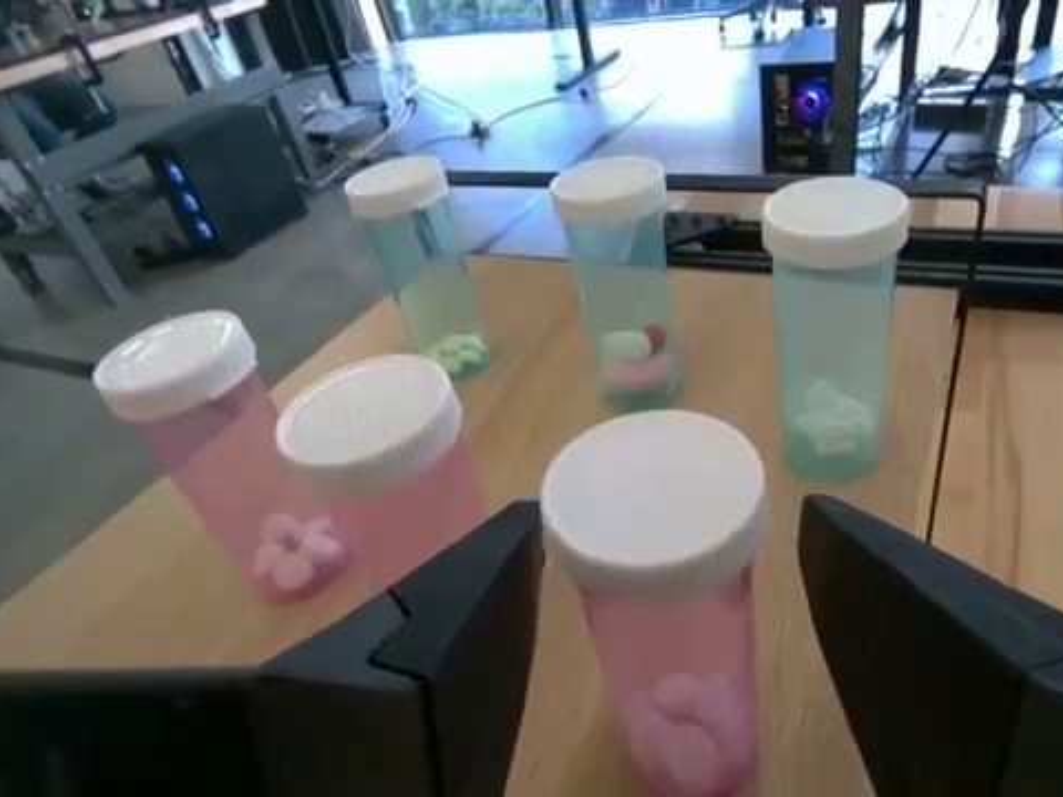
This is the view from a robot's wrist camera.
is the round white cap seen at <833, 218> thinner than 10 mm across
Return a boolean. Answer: false
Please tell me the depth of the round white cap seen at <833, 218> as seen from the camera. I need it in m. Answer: approximately 0.132 m
